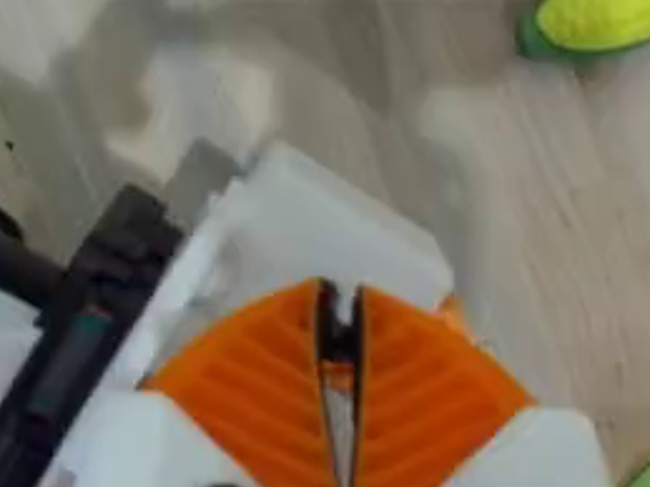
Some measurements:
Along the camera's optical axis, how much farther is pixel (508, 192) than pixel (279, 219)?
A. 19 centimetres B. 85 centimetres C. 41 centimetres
A. 19 centimetres
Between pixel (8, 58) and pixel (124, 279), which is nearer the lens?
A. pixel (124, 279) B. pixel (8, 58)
A. pixel (124, 279)
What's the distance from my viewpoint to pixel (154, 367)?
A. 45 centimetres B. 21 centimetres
B. 21 centimetres
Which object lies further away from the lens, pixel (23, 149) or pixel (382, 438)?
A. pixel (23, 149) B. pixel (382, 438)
A. pixel (23, 149)
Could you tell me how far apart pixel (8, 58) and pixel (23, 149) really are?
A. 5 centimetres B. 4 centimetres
B. 4 centimetres
